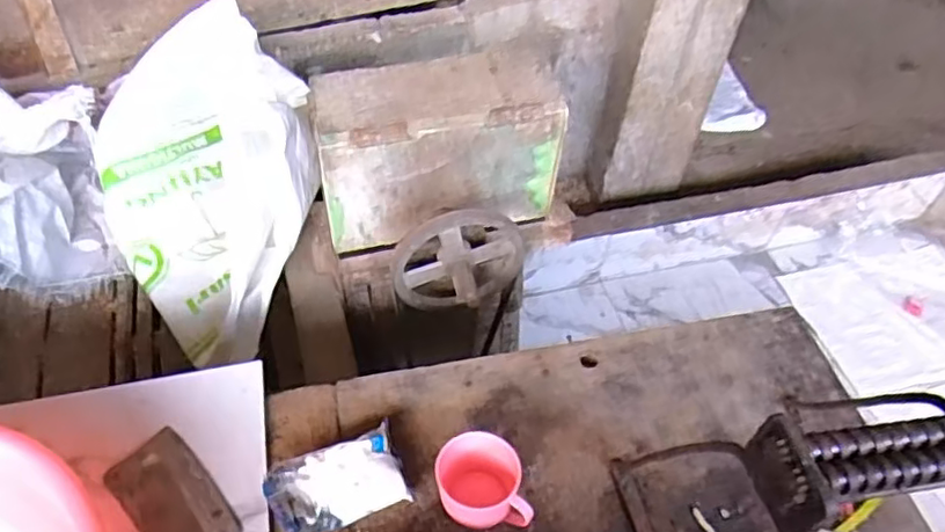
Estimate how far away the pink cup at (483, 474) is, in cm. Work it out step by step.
Edge pixels: (434, 476), (522, 476)
Physical size ≈ 8.3 cm
Apparent size = 522 − 434 = 88 px
Focal length ≈ 710 px
Distance = focal length × physical size / apparent size = 710 × 8.3 / 88 = 67.0 cm
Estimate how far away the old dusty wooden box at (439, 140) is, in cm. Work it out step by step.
Edge pixels: (317, 150), (569, 111)
Physical size ≈ 38.7 cm
Apparent size = √((569 − 317)² + (150 − 111)²) = 255 px
Distance = focal length × physical size / apparent size = 710 × 38.7 / 255 = 107.8 cm
